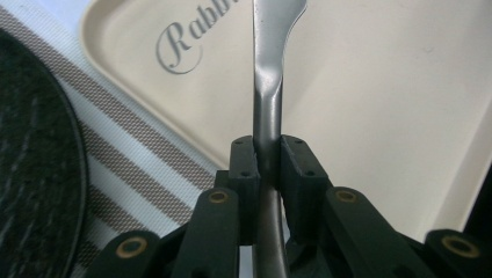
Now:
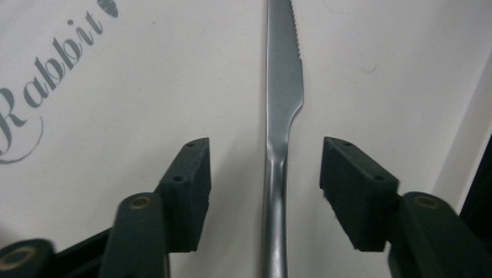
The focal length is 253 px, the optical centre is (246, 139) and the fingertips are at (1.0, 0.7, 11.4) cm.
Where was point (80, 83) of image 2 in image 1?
[228, 27]
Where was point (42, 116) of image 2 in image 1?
[201, 45]
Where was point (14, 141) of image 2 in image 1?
[182, 59]
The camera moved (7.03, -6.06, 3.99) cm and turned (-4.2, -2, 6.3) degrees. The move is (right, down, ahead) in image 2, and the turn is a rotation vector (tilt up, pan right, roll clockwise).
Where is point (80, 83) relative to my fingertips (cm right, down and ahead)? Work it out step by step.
Match in image 1: (228, 27)
Lens distortion: small
Without the rotation = (228, 27) rotated by (4.2, 2, -6.3) degrees = (223, 7)
Disparity in x = 223 - 80 = 143 px
Pixels from centre = 223 - 246 = -23 px
Depth = (focal length * move right - pixels from centre * move ahead) / disparity = (253 * 7.03 - (-23) * 3.99) / 143 = (1778.59 - (-91.77)) / 143 = 1870.36 / 143 = 13.1 cm
Right of the camera = (x - centre x) * depth / focal length = (80 - 246) * 13.1 / 253 = -8.6 cm
Down from the camera = (y - centre y) * depth / focal length = (83 - 139) * 13.1 / 253 = -2.9 cm
Offset = (right, down, depth) - fingertips = (-8.6, -2.9, 13.1) - (1.0, 0.7, 11.4) = (-9.6, -3.6, 1.7) cm
Is that point where the fingertips would close? no
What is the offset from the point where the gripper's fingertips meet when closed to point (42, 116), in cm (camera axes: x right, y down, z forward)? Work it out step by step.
Match in image 1: (201, 45)
Lens distortion: small
Without the rotation = (201, 45) rotated by (4.2, 2, -6.3) degrees = (198, 29)
Disparity in x = 198 - 42 = 156 px
Pixels from centre = 198 - 246 = -48 px
Depth = (focal length * move right - pixels from centre * move ahead) / disparity = (253 * 7.03 - (-48) * 3.99) / 156 = (1778.59 - (-191.52)) / 156 = 1970.11 / 156 = 12.6 cm
Right of the camera: about -10.3 cm
Down from the camera: about -1.2 cm
Offset = (right, down, depth) - fingertips = (-10.3, -1.2, 12.6) - (1.0, 0.7, 11.4) = (-11.3, -1.9, 1.2) cm
Is that point where the fingertips would close? no
